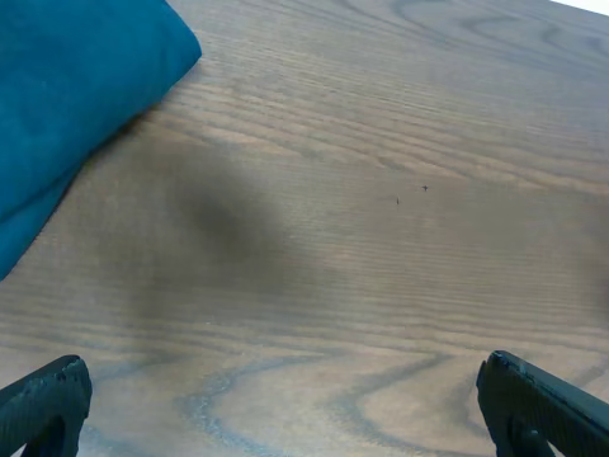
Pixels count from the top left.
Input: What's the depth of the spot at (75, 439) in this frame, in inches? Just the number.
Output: 3.4
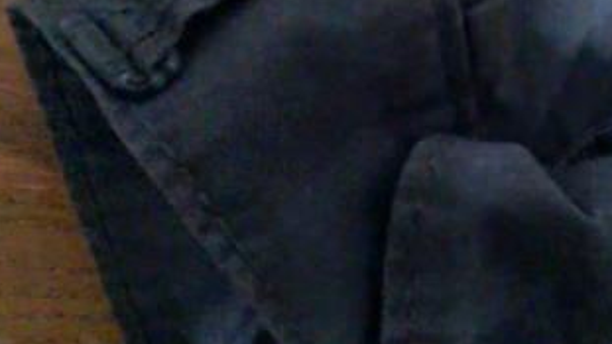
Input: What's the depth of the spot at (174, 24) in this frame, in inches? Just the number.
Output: 3.2
